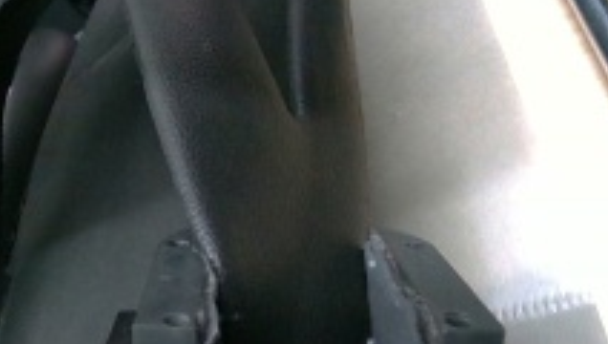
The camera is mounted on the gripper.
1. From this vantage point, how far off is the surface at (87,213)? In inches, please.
I'd estimate 7.8 inches.
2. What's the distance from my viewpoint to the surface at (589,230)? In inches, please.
About 6.0 inches from the camera.
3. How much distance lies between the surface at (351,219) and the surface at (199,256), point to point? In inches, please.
The distance is about 1.2 inches.
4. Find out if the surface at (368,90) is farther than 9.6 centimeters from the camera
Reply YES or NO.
YES.
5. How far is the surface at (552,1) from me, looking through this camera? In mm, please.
The depth is 210 millimeters.
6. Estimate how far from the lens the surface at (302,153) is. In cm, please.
The surface at (302,153) sits about 10.7 centimeters away.
